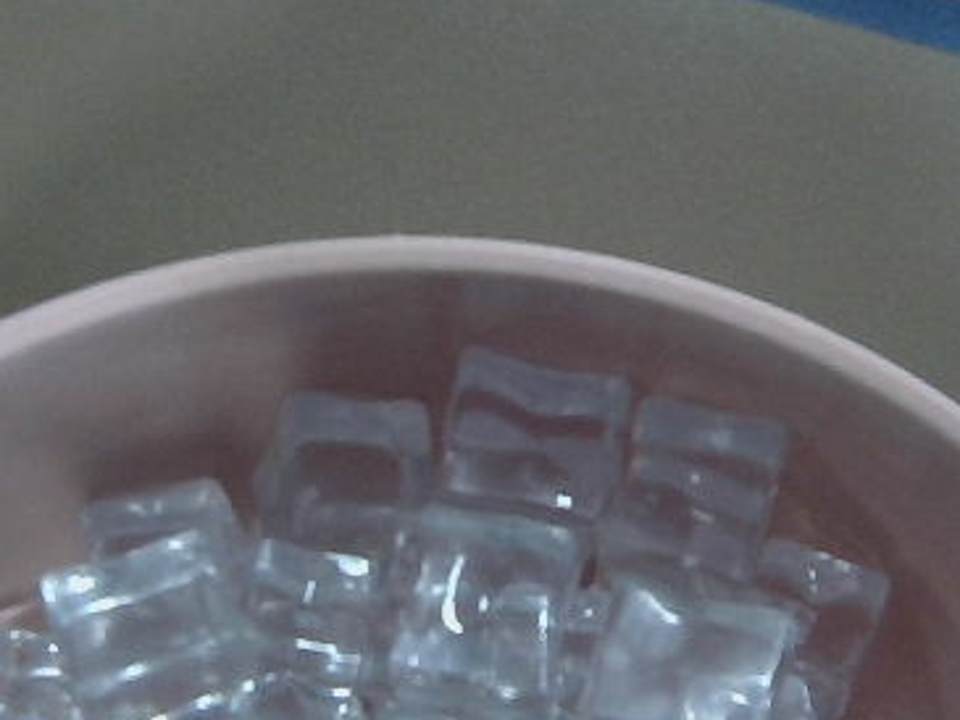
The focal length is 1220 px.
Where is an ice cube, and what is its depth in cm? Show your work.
Location: (535, 432)
Endpoints: (448, 418), (618, 454)
Size in the image = √((618 − 448)² + (454 − 418)²) = 174 px
Actual size ≈ 2.4 cm
Distance from the camera = focal length × actual size ÷ size in the image = 1220 × 2.4 ÷ 174 = 16.8 cm
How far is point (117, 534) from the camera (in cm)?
17.4
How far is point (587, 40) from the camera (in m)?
0.224
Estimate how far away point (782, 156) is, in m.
0.226
